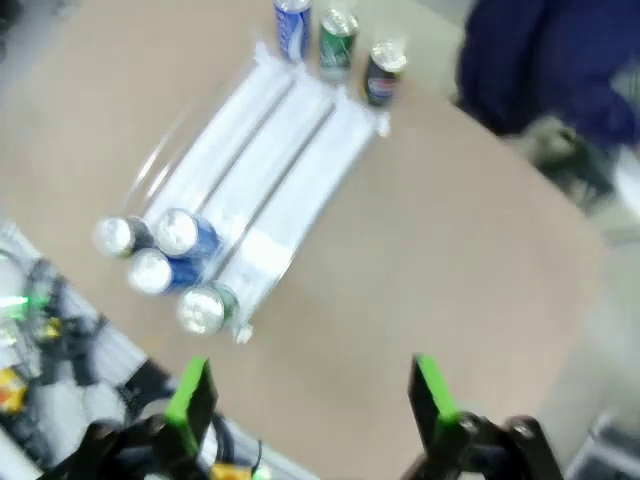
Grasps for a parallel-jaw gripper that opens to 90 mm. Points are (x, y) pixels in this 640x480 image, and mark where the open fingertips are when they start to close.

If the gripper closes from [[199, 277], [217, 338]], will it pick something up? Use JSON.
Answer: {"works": true}

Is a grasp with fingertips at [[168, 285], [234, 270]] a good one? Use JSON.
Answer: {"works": false, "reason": "slips"}

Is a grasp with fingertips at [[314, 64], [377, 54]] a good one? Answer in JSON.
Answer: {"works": false, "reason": "finger_hits_object"}

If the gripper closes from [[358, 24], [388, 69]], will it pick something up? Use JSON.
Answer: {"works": false, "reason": "finger_hits_object"}

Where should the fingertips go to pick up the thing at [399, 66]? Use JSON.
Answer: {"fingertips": [[360, 59], [408, 76]]}

